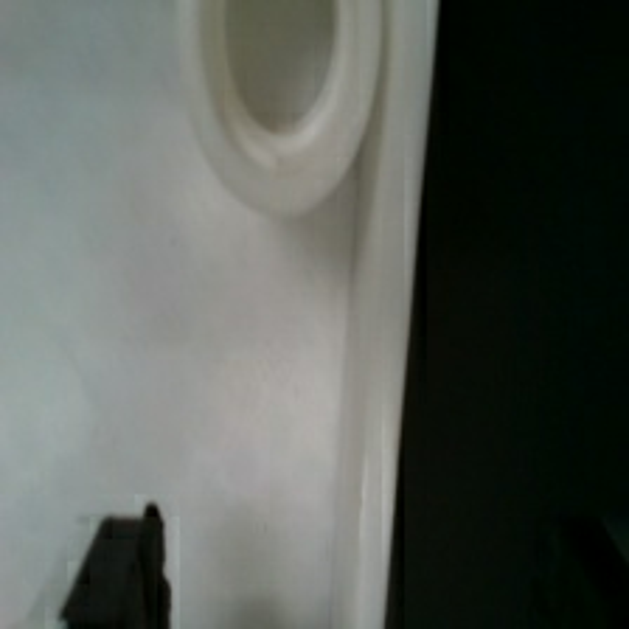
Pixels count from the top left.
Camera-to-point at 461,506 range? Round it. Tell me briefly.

12 centimetres or so.

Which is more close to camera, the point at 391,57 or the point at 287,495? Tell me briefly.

the point at 391,57

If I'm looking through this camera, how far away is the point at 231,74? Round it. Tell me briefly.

11 centimetres from the camera.

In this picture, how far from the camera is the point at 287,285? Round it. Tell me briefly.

The point at 287,285 sits about 12 centimetres away.

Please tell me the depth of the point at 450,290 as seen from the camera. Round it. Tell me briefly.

Close to 12 centimetres.

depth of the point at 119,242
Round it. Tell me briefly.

Estimated at 12 centimetres.

